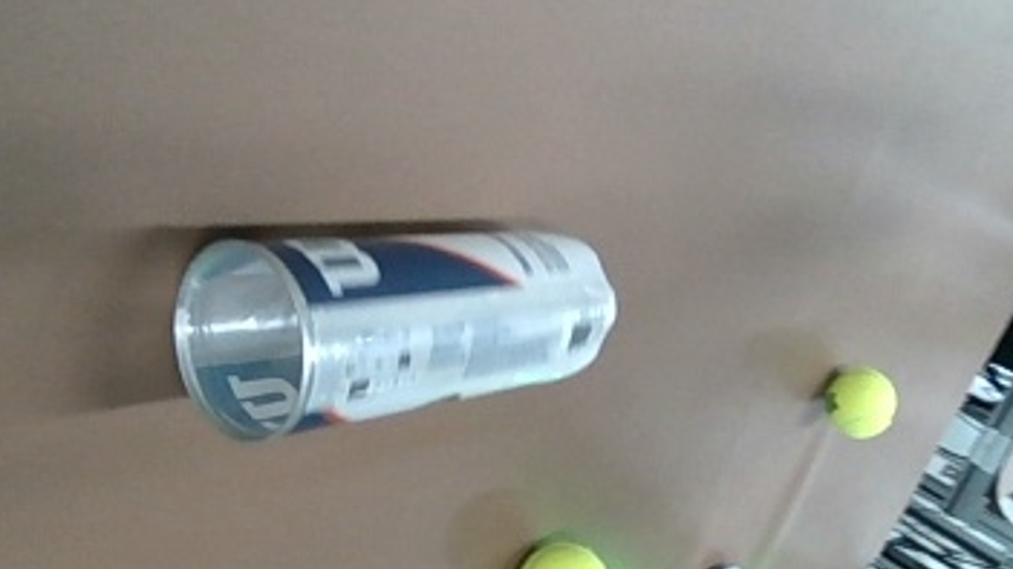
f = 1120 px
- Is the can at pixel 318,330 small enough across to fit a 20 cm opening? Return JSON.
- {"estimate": true}
